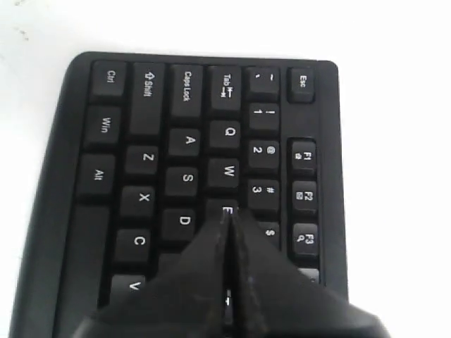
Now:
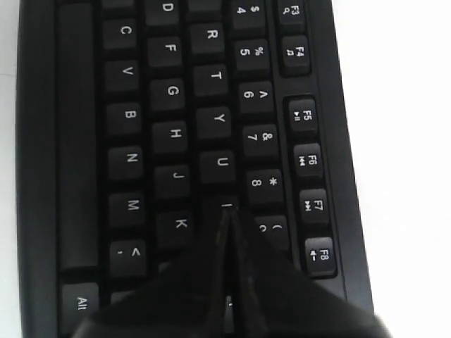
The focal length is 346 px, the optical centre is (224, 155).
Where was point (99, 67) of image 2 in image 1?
[107, 280]
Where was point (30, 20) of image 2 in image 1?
[45, 214]
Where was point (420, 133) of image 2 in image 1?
out of view
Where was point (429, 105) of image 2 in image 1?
out of view
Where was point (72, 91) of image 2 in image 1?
[75, 303]
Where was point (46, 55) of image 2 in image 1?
[55, 256]
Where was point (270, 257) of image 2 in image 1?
on the gripper
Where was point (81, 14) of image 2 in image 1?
[97, 218]
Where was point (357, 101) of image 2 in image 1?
hidden
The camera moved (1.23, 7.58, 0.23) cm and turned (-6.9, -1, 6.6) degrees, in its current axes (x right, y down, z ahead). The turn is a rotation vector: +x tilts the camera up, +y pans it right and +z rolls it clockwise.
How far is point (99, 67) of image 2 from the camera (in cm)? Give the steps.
Same point in image 1: (107, 280)
Lens distortion: small
With the camera's turn undone = (107, 280) rotated by (6.9, 1, -6.6) degrees = (130, 246)
Parallax in y = 246 - 67 = 179 px
Pixels from centre = 246 - 155 = 91 px
Depth = (focal length × move down - pixels from centre × move ahead) / parallax = (346 × 7.58 - 91 × 0.23) / 179 = (2622.68 - 20.93) / 179 = 2601.75 / 179 = 14.5 cm
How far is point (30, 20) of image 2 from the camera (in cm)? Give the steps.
Same point in image 1: (45, 214)
Lens distortion: small
With the camera's turn undone = (45, 214) rotated by (6.9, 1, -6.6) degrees = (61, 191)
Parallax in y = 191 - 20 = 171 px
Pixels from centre = 191 - 155 = 36 px
Depth = (focal length × move down - pixels from centre × move ahead) / parallax = (346 × 7.58 - 36 × 0.23) / 171 = (2622.68 - 8.28) / 171 = 2614.4 / 171 = 15.3 cm
